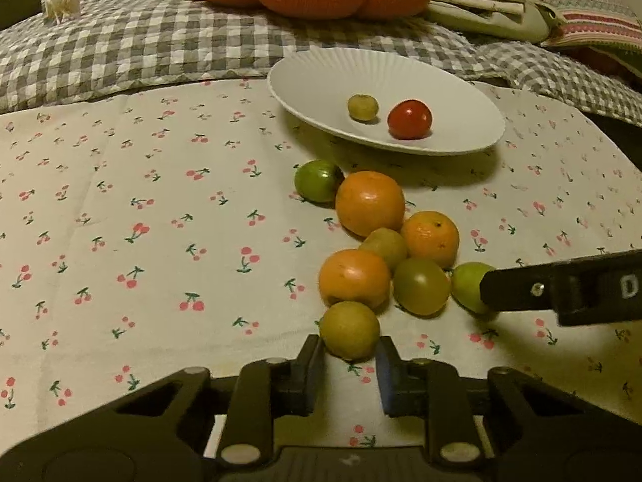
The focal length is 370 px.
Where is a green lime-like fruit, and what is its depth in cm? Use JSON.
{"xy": [467, 284], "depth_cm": 19.4}
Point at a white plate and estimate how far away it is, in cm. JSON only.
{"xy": [315, 80], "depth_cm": 32.3}
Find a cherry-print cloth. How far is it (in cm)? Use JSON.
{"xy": [104, 231], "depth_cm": 20.0}
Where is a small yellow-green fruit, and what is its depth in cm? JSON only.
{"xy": [363, 107], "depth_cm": 30.2}
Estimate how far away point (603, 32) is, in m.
0.50
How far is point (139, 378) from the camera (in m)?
0.15
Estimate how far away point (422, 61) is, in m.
0.40
